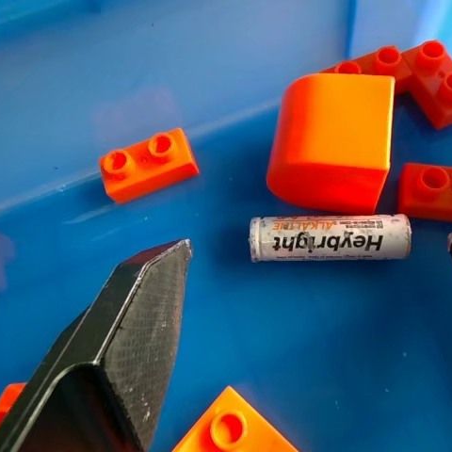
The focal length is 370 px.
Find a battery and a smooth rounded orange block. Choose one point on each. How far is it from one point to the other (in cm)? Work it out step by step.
Battery: pixel (330, 237), depth ~ 11.0 cm
Smooth rounded orange block: pixel (330, 154), depth ~ 9.7 cm
Gap in the image plane ~ 2.2 cm
Depth gap = 11.0 - 9.7 = 1.3 cm
Total distance = sqrt(gap in the image plane**2 + depth gap**2) = sqrt(2.2**2 + 1.3**2) = 2.6 cm
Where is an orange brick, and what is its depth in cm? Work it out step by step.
Location: (146, 167)
Opposite edges: (103, 182), (190, 149)
Span in pixels = sqrt((190 - 103)**2 + (182 - 149)**2) = 93 px
Real span ~ 3.1 cm
Depth = focal length * real span / span in pixels = 370 * 3.1 / 93 = 12.3 cm
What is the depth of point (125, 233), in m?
0.129
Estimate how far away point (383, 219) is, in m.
0.111
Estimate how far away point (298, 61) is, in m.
0.141
